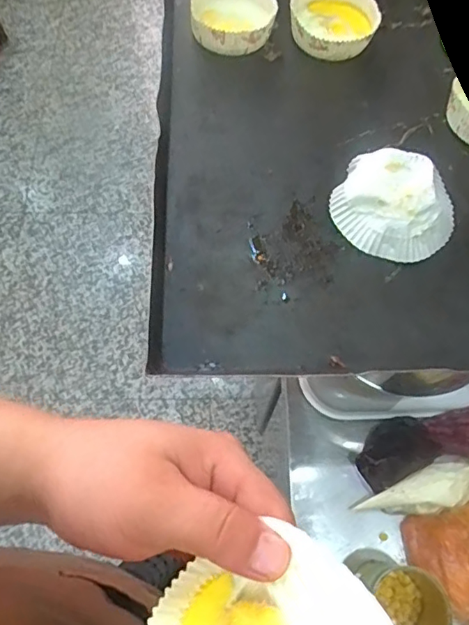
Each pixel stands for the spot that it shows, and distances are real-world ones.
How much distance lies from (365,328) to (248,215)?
146mm

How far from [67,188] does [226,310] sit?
1.513 metres

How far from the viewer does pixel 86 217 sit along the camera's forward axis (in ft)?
5.670

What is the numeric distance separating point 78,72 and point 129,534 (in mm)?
2151

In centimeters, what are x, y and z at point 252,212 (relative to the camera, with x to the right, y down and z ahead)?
(1.7, -9.2, 47.9)

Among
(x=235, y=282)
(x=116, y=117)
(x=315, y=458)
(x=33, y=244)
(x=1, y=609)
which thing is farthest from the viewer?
(x=116, y=117)

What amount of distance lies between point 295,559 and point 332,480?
1.399 ft

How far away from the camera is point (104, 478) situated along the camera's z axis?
0.788 feet

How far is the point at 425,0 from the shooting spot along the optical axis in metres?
0.622

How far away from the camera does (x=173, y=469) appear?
0.242 m

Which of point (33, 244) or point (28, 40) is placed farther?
point (28, 40)

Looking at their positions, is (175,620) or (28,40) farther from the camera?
(28,40)

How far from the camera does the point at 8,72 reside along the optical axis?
200.8cm

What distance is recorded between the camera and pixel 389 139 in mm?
524

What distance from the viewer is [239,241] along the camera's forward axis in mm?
464

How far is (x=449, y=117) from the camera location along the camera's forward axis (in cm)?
52.7

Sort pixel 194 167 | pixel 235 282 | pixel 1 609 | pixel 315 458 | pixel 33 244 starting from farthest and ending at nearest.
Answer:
pixel 33 244 > pixel 315 458 > pixel 194 167 > pixel 235 282 > pixel 1 609

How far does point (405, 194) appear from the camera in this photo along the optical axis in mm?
452

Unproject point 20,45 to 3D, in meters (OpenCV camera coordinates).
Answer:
(-0.833, -1.039, 2.039)

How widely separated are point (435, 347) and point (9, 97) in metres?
2.000

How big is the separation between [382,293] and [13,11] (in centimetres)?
236.1

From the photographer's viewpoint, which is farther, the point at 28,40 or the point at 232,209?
the point at 28,40

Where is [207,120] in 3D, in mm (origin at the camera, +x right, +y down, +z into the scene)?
(-27, -193, 523)
